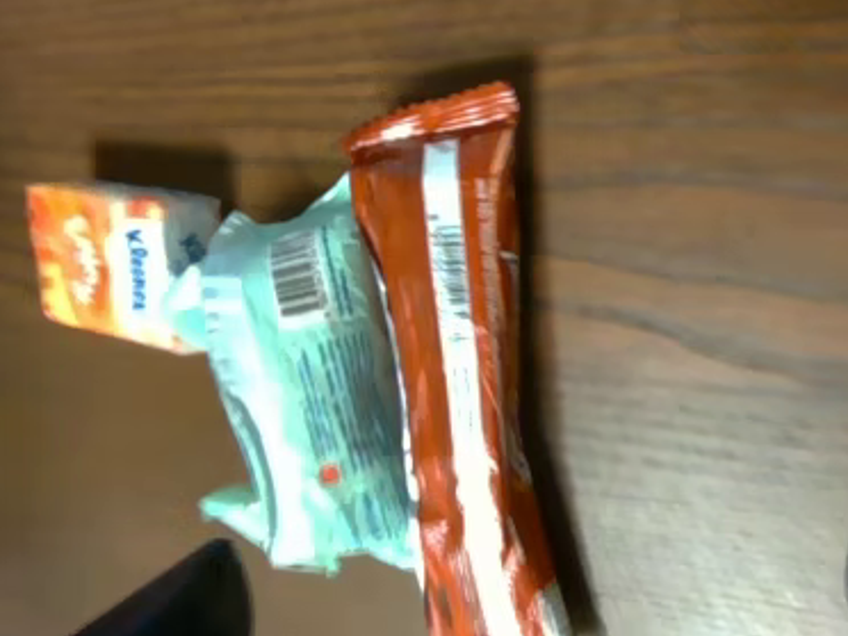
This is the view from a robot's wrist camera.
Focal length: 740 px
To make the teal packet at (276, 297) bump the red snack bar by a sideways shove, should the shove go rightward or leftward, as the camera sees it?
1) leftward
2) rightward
2)

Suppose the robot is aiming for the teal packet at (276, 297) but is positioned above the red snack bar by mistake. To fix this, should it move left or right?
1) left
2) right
1)

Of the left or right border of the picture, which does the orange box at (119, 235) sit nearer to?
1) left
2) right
1)

